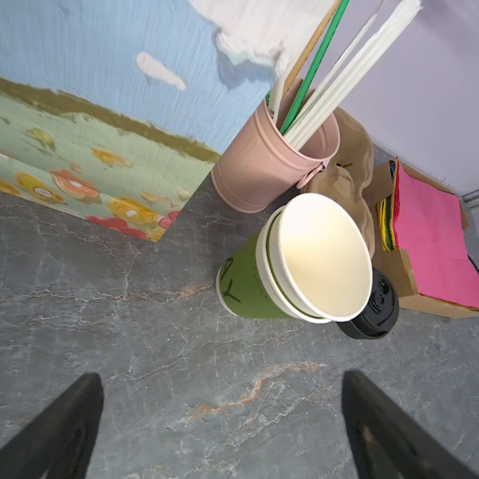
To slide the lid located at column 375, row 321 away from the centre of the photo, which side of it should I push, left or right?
left
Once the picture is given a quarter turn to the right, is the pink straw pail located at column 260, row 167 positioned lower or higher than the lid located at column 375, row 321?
higher
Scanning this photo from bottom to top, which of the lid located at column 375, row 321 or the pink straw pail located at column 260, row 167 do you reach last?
the pink straw pail
